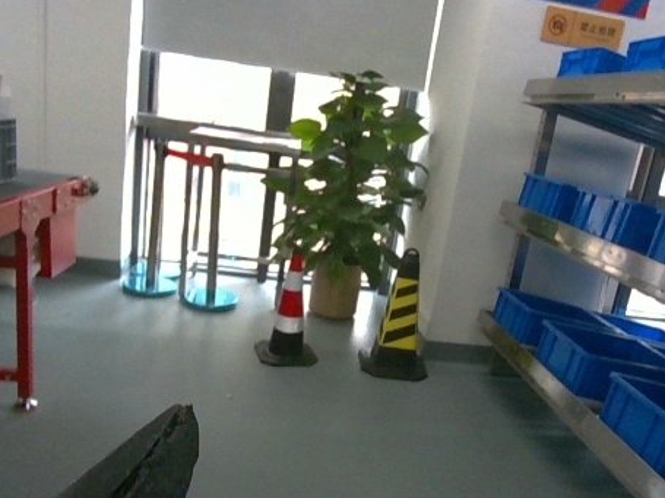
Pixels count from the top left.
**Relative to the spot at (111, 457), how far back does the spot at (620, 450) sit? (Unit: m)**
1.62

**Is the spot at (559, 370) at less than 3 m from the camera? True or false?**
true

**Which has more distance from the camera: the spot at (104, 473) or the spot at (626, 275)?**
spot at (626, 275)

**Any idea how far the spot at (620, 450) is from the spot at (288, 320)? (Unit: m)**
1.57

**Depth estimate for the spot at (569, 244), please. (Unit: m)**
2.18

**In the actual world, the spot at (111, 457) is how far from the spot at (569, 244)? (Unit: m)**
2.29

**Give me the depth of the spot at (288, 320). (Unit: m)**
2.81

